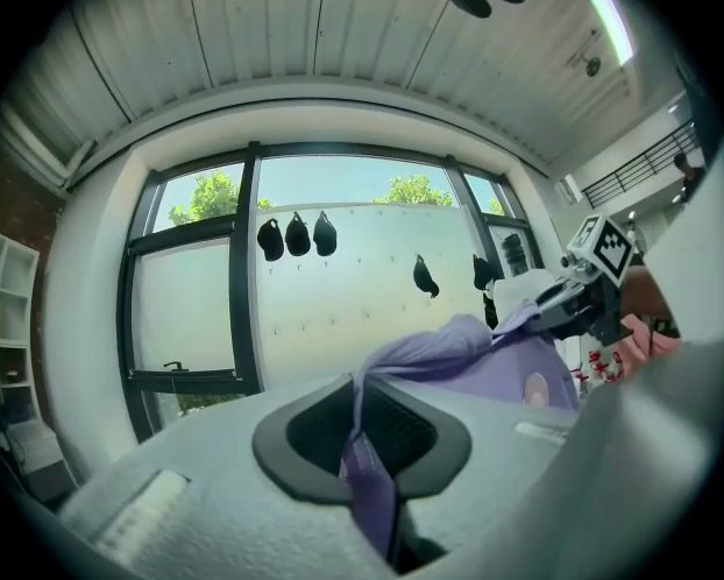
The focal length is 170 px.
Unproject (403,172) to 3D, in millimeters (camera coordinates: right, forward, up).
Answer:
(343, 1259, 957)

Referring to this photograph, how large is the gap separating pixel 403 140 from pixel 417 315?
138.2cm

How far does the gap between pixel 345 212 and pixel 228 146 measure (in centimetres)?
104.0

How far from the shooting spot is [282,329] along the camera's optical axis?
84.5cm

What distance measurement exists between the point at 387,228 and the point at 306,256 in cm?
53.9

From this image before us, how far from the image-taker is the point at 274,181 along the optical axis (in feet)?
3.279

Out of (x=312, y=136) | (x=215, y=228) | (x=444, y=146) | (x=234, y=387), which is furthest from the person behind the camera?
(x=444, y=146)

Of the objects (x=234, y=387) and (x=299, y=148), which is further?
(x=299, y=148)

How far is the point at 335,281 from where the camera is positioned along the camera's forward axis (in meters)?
0.954

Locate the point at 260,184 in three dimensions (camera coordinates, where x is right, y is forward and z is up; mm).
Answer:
(-683, 970, 711)

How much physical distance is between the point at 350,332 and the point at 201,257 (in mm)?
942

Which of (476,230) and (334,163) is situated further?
(476,230)

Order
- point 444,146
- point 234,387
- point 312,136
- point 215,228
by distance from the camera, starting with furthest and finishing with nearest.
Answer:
point 444,146
point 312,136
point 215,228
point 234,387

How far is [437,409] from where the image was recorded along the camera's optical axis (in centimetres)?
6.3

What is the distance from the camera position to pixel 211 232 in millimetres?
768

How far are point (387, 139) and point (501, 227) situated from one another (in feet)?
4.184

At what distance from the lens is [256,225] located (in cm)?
88.7

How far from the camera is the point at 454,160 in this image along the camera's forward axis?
4.292 feet

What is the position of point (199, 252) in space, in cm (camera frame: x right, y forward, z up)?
(-92.3, 76.7, 21.3)

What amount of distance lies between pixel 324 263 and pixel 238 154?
1.093m

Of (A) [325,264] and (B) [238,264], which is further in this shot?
(A) [325,264]

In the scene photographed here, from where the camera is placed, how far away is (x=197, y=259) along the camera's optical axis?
0.757 meters

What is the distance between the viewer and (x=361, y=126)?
3.254ft
